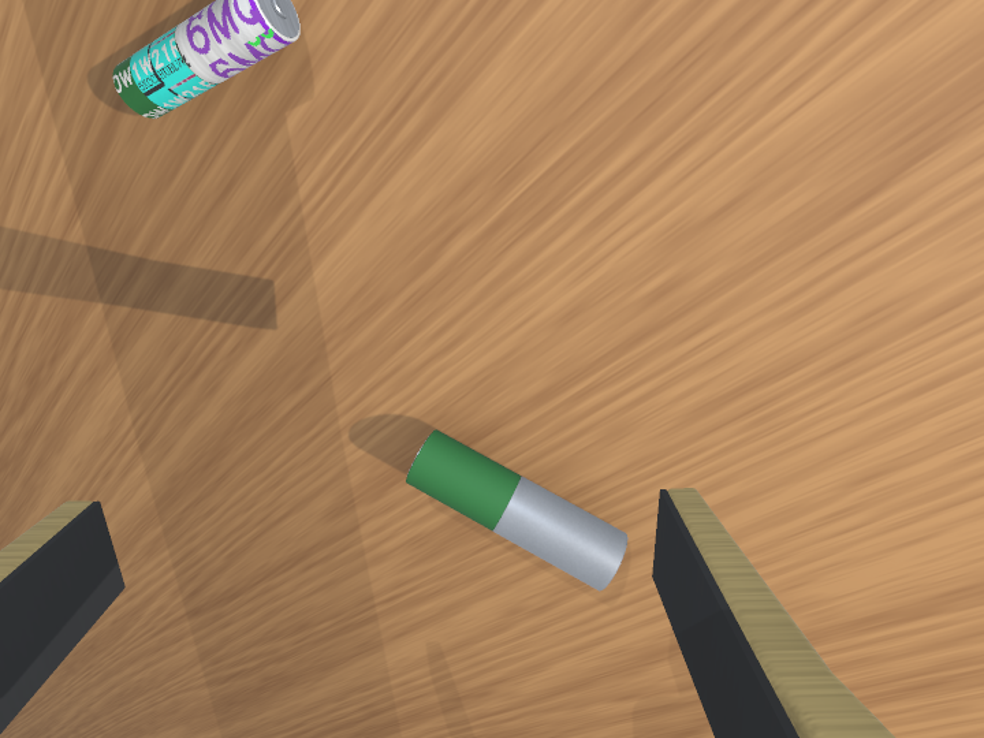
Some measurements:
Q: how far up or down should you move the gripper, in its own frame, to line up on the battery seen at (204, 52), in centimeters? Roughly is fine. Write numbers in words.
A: up: seven centimetres
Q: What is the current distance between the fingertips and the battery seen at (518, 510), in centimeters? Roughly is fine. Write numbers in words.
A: nine centimetres
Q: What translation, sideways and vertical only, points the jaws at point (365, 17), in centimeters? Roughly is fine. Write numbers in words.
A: left: one centimetre, up: eight centimetres
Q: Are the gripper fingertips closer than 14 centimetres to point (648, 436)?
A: yes
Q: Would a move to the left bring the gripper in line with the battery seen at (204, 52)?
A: yes
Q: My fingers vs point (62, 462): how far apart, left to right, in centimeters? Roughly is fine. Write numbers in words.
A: left: seventeen centimetres
